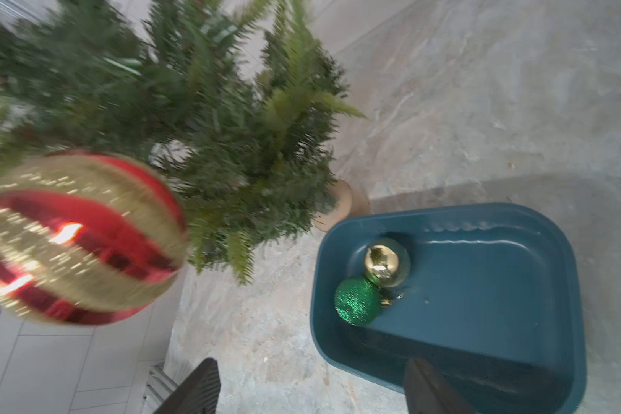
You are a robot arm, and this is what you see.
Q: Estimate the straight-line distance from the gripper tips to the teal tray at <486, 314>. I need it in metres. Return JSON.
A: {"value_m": 0.248}
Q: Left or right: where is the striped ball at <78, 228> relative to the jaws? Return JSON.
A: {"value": "left"}
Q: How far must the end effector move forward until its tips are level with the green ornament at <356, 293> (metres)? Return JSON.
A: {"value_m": 0.177}
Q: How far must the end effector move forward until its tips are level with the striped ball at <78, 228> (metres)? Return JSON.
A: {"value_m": 0.027}
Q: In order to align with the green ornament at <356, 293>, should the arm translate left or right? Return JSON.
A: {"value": "right"}
